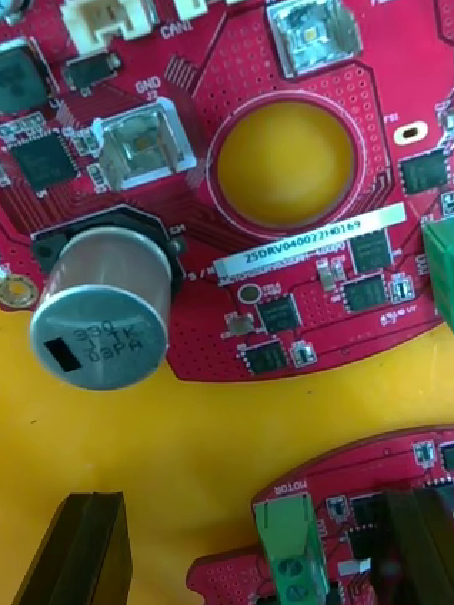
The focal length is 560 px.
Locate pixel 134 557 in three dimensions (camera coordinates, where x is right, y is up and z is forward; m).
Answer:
(-0.018, -0.050, 0.117)

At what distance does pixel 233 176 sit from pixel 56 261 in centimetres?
2.6

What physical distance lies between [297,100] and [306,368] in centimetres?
4.5

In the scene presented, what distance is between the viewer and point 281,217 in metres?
0.08

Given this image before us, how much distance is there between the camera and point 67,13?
5.3 cm

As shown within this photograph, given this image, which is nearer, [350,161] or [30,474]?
[350,161]

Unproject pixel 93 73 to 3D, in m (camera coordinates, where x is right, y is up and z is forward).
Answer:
(-0.015, 0.026, 0.063)

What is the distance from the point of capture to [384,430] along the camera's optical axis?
4.05 inches

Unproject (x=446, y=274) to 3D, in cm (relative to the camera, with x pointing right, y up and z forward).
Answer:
(3.0, 0.4, 7.5)

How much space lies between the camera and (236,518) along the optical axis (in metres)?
0.11

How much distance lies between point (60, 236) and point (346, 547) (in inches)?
3.12

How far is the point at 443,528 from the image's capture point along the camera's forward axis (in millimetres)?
90

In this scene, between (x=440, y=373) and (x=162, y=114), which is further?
(x=440, y=373)

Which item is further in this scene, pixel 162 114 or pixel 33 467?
pixel 33 467

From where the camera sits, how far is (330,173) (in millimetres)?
75

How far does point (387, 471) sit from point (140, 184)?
69 mm

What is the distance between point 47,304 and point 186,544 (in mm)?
70

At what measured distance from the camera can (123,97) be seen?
66 millimetres

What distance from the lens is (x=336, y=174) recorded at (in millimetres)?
75

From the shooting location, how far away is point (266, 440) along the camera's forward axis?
104mm
